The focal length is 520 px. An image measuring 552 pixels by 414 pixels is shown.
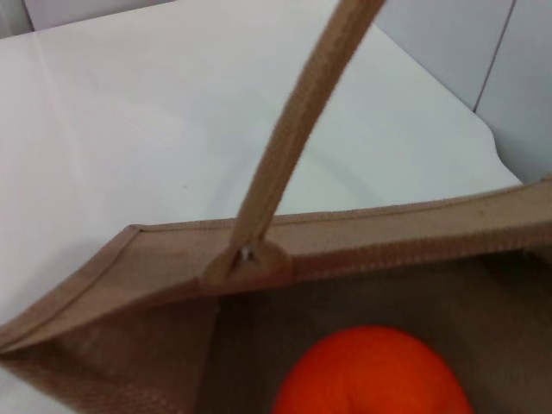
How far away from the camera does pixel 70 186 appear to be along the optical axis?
47.6 cm

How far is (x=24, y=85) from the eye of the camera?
57.7 centimetres

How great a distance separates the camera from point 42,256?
1.386 ft

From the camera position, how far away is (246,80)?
0.589m

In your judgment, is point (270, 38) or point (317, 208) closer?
point (317, 208)

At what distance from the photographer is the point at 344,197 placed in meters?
0.469

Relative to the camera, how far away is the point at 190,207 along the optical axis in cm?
46.0

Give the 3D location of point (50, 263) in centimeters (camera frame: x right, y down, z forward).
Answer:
(-18.3, 4.4, 41.8)

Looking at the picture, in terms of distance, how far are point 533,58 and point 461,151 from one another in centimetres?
10.1

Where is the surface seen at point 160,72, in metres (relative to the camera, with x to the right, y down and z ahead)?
(-0.138, -0.155, 0.598)

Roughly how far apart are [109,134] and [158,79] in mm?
100

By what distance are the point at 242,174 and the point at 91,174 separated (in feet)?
0.457

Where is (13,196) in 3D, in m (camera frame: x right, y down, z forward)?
(-0.238, -0.011, 0.467)

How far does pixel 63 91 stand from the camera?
571mm

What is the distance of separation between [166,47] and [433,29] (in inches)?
12.14

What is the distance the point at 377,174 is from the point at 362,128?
0.067 meters

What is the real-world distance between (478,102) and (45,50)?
0.496 m

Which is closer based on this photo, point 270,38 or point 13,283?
point 13,283

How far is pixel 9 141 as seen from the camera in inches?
20.33

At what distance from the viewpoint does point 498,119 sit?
1.709 feet
